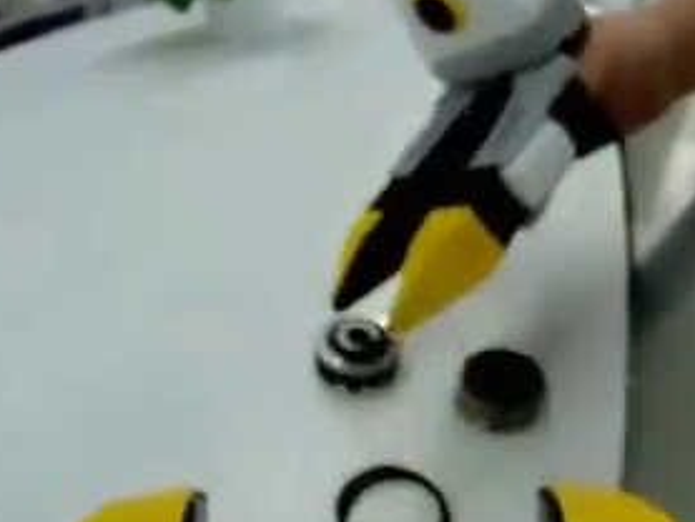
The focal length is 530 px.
So how far away from us is the metal wheel seen at [355, 350] in this picture? Reply in plain English.
Roughly 247 millimetres.
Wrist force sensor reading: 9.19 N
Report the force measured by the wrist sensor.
The wrist sensor measures a force of 9.19 N.
Is point [352, 239] nearer to the point the photo was taken from than point [58, 53]? Answer yes or no.
yes
In this photo, does point [212, 257] lie less than 600 millimetres from the point the shot was taken from? Answer yes or no.
yes
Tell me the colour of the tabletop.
The tabletop is white.
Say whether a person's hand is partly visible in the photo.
Yes, at the upper right.
Depth check: which is nearer the camera, point [405, 94] or point [264, 181]? Reply in plain English.
That would be point [264, 181].
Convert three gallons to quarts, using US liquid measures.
12 quarts
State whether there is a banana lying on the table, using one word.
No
